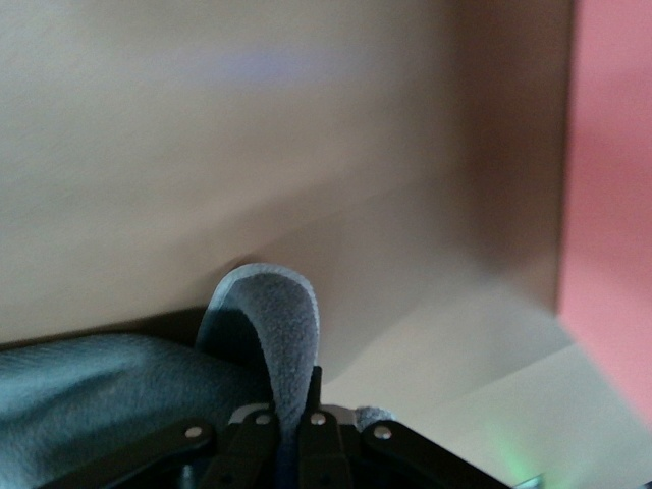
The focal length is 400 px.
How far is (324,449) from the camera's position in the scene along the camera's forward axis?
0.10m

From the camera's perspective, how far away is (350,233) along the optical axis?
188 millimetres

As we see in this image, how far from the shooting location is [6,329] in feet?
0.55

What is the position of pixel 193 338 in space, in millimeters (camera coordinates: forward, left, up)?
(199, 69, -47)

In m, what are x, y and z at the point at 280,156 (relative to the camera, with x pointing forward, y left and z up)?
(0.157, 0.019, 0.036)

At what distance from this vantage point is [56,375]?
16.7cm

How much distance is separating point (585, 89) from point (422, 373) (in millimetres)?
195

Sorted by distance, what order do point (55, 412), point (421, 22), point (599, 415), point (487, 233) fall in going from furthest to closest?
point (599, 415)
point (487, 233)
point (55, 412)
point (421, 22)

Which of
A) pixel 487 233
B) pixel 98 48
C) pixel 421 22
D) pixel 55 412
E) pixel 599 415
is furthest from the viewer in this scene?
pixel 599 415

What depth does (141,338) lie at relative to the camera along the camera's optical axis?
18.0 centimetres

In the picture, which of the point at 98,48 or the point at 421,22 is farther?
the point at 421,22

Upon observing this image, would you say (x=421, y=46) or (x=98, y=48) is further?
(x=421, y=46)

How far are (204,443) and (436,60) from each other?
0.15 meters

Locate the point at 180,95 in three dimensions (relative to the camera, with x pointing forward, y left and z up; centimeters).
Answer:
(13.4, 5.1, 5.2)

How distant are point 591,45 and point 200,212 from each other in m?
0.17

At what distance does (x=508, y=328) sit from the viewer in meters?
0.27

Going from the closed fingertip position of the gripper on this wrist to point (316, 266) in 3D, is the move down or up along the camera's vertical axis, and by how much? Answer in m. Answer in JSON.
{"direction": "up", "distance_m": 0.050}

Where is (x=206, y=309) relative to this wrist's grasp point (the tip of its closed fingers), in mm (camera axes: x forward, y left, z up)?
(26, 48, 29)

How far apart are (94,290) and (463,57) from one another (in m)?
0.18

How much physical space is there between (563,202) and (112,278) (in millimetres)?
227

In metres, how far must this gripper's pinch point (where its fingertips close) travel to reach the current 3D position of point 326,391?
0.10

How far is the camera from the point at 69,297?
16.7 cm

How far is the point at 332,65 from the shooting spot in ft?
0.47

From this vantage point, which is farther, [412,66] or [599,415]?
[599,415]

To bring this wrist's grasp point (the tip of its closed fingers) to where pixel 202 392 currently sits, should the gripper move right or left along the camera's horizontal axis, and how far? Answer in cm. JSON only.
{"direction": "left", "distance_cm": 4.2}

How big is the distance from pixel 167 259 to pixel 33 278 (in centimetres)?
5.2

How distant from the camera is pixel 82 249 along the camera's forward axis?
156 mm
